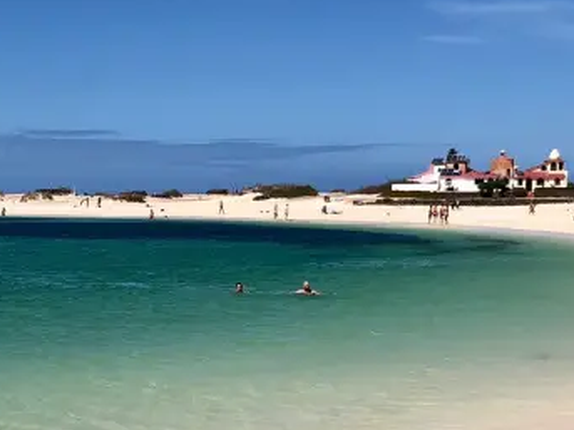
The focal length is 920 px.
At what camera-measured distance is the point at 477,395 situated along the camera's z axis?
14.0m

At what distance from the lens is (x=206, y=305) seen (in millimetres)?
26373

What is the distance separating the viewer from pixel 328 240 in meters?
69.7

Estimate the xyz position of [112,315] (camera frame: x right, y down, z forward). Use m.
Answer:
(-4.56, 2.63, 23.63)

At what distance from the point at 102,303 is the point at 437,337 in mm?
10577

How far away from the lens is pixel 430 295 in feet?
96.3

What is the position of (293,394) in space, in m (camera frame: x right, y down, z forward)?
(0.07, 2.72, 14.02)

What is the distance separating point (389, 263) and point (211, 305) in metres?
19.5

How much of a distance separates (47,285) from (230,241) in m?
34.7

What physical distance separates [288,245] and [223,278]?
26858mm

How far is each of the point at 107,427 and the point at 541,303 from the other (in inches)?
709

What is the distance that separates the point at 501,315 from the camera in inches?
948

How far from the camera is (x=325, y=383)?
14.8m

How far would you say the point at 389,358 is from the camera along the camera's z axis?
56.7 ft

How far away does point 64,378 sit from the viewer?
14.8 metres

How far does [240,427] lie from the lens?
1183cm

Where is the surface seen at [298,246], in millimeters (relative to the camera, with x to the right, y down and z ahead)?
(622, 2142, 60927)
